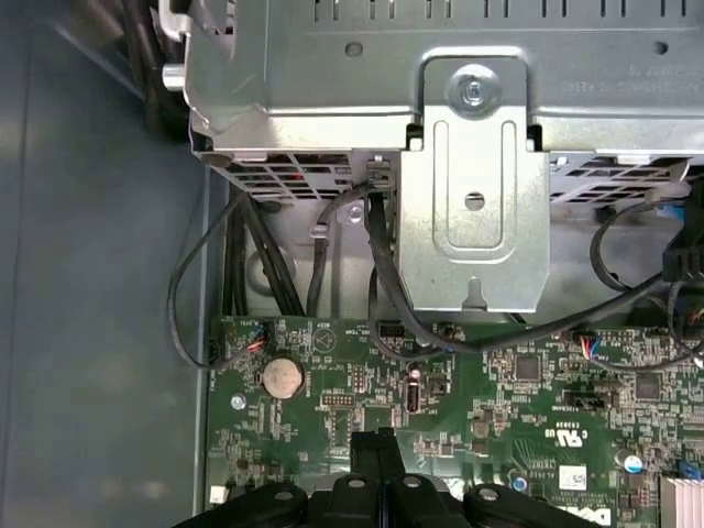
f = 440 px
Input: Where along the depth axis is the board @ (495, 435), counting from the camera (metres)? Number only.
Output: 0.217
Input: Give the depth of point (145, 218) relative to the camera. (in metres) Number only.
Output: 0.168
Input: Which of the two, point (532, 232) or point (565, 173), is further from the camera?
Output: point (565, 173)
Input: Tell me if point (679, 59) is beyond 0.3 m from the camera. Answer yes or no.
Output: No
Input: Between point (437, 385) and point (454, 68), what's closest to the camera?
Output: point (454, 68)
Input: Could you estimate how far point (24, 441) is from the camera (metres)? Number only.
Output: 0.112
Input: Distance between the board @ (495, 435) and point (145, 218) please
(in metres) Number only.
Output: 0.189
